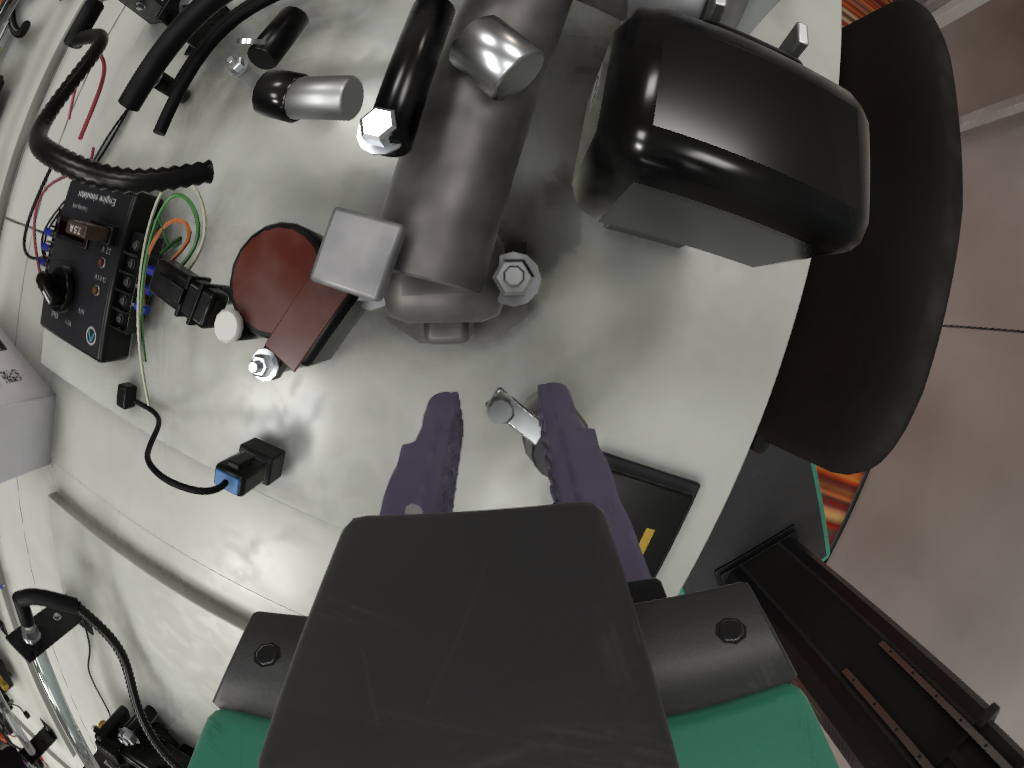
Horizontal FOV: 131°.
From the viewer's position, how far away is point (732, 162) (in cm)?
10.9

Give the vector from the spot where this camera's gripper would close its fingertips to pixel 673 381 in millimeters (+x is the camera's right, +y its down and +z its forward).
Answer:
(103, -10, 90)

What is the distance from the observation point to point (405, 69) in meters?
0.127

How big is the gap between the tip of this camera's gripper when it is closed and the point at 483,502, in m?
0.120

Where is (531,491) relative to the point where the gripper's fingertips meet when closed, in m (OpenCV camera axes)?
(0.017, 0.057, 0.099)

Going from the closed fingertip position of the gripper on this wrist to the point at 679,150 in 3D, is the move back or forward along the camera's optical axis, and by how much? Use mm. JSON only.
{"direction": "back", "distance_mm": 59}

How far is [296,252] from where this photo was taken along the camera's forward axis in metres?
0.174

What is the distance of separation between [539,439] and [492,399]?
0.102 ft

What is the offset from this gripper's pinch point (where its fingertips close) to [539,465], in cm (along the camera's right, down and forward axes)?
(1.6, 2.6, 1.8)

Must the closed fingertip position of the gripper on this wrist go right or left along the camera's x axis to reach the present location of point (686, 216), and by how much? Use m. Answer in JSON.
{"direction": "right", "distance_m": 0.066}

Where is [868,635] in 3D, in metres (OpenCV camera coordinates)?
(0.566, 0.399, 0.467)

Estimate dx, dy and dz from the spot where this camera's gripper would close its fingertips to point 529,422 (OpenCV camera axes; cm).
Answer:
(1.2, 0.7, 1.5)

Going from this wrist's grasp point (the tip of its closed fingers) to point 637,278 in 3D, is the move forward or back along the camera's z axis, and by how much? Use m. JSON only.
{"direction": "forward", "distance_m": 0.082}

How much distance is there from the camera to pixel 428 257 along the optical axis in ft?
0.527

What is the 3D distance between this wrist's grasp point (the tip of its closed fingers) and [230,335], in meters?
0.126

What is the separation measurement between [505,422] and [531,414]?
19mm

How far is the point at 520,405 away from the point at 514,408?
0.016 m

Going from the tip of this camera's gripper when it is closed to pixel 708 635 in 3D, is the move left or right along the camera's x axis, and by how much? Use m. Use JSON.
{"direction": "right", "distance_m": 0.032}

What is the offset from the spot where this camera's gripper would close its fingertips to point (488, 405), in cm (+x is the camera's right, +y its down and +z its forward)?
(-0.4, -0.1, -0.1)

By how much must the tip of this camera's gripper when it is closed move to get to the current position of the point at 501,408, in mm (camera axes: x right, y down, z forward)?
(1, 0, -2)
